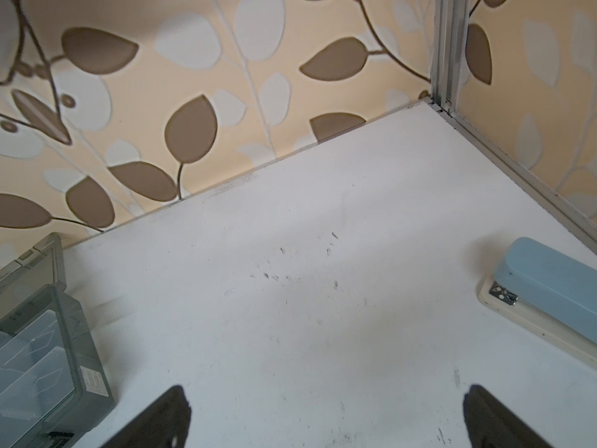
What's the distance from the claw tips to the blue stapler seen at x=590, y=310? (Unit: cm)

20.9

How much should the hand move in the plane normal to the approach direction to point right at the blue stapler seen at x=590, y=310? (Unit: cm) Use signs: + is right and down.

18.4, 3.7

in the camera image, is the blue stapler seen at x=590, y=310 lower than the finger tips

no

